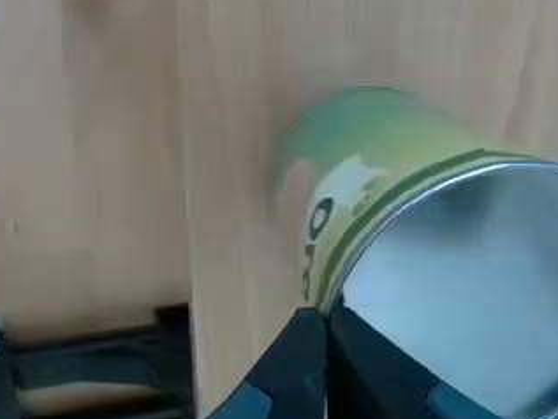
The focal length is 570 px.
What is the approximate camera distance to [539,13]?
236 millimetres

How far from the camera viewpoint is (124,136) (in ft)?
1.11

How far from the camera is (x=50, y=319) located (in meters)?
0.35

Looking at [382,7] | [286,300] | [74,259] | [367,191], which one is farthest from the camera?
[74,259]

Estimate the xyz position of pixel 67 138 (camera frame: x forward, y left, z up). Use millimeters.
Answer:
(327, 122, 41)

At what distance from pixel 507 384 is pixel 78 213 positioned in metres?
0.27

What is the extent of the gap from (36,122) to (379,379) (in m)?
0.30

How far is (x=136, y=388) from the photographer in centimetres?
37.1

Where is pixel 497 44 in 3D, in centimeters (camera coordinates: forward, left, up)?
(23.3, -8.7, 6.6)

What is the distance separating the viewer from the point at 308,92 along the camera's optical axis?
21.1cm

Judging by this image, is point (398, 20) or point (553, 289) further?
point (398, 20)

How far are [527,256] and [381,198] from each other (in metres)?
0.04

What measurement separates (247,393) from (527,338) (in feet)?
0.30

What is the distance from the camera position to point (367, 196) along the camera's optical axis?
4.56 inches

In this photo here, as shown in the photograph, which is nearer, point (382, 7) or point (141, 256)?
point (382, 7)

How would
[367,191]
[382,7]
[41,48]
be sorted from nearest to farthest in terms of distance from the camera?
[367,191] < [382,7] < [41,48]

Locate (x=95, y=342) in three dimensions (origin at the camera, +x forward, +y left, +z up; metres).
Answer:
(0.353, 0.116, -0.084)

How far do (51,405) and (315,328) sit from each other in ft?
1.07

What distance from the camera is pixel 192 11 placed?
0.19m

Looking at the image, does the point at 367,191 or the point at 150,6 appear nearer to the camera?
the point at 367,191

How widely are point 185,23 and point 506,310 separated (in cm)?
13.3

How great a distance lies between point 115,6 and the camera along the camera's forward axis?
0.32 meters

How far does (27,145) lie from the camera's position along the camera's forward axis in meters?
0.32
